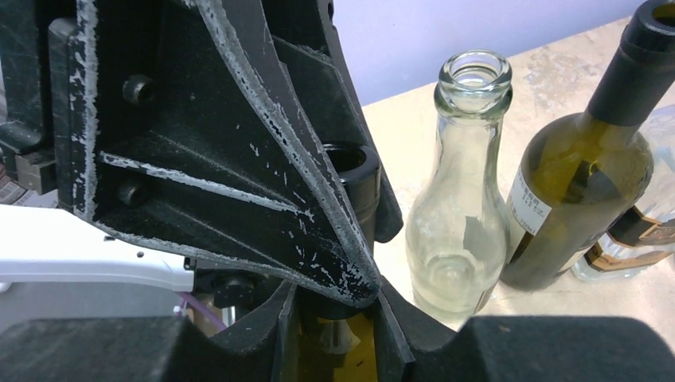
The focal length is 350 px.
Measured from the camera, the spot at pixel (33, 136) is 80 mm away.
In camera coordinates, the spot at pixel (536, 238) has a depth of 269 mm.
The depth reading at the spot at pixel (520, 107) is 495 mm.
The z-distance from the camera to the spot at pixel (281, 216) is 89 mm.
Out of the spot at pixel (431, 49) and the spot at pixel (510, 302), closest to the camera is the spot at pixel (510, 302).
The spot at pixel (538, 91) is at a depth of 504 mm.
